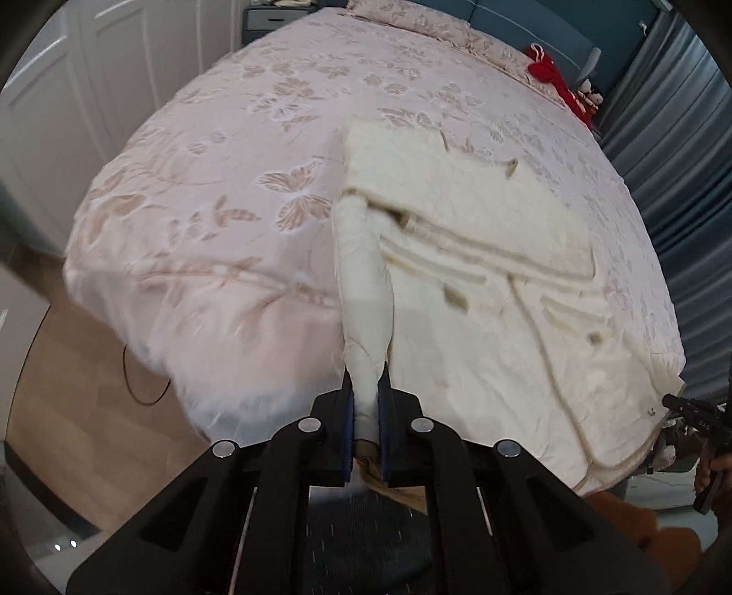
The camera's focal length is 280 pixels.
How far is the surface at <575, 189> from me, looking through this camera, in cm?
61.0 cm
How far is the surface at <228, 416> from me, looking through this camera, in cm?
21.9 cm
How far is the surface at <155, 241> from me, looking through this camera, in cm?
26.9 cm
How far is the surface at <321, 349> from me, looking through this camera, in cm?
26.0 cm
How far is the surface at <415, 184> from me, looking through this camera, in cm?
23.7 cm
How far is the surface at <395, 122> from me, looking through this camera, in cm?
48.6 cm
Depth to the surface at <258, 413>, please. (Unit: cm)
22.6 cm
